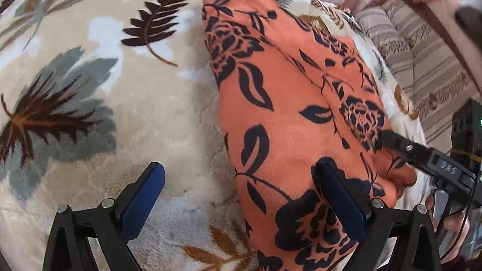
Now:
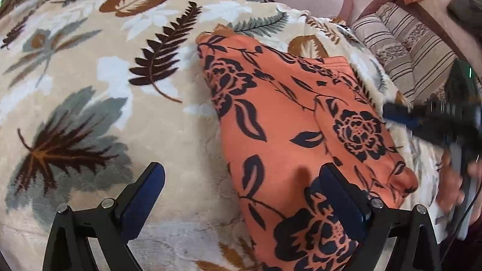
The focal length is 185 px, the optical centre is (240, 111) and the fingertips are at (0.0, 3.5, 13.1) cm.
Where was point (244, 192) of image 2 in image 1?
[243, 168]
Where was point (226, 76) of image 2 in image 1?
[231, 38]
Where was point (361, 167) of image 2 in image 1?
[366, 156]
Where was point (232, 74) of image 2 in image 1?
[238, 36]
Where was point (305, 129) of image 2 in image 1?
[314, 103]
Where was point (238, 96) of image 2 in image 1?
[242, 58]
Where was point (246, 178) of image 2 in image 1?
[246, 151]
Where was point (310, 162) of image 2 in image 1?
[319, 140]
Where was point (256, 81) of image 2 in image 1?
[263, 46]
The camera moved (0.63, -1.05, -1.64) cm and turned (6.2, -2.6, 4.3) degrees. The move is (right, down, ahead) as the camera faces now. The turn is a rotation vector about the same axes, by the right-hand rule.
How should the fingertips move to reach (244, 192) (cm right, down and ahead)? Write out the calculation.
Match in image 1: (243, 168)
Lens distortion: small
With the camera's turn undone = (243, 168) rotated by (-6.2, 2.6, -4.3) degrees = (257, 190)
Disparity in x = 257 - 244 = 13 px
Pixels from centre = 257 - 240 = 17 px
Depth = (focal length * move right - pixels from centre * move ahead) / disparity = (185 * 0.63 - 17 * (-1.64)) / 13 = (116.55 - (-27.88)) / 13 = 144.43 / 13 = 11.1 cm
Right of the camera: about 0.3 cm
Down from the camera: about 5.3 cm
From the fingertips = (right, down, depth) - fingertips = (0.3, 5.3, 11.1) - (0.0, 3.5, 13.1) = (0.3, 1.8, -2.0) cm
Between the fingers? maybe
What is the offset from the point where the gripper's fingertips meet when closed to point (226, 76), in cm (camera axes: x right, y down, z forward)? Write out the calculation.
Match in image 1: (231, 38)
Lens distortion: too large to triangulate
Depth by eye: about 15.8 cm
Right of the camera = (x - centre x) * depth / focal length = (226 - 240) * 15.8 / 185 = -1.2 cm
Down from the camera = (y - centre y) * depth / focal length = (76 - 111) * 15.8 / 185 = -3.0 cm
From the fingertips = (right, down, depth) - fingertips = (-1.2, -3.0, 15.8) - (0.0, 3.5, 13.1) = (-1.2, -6.5, 2.7) cm
Between the fingers? no
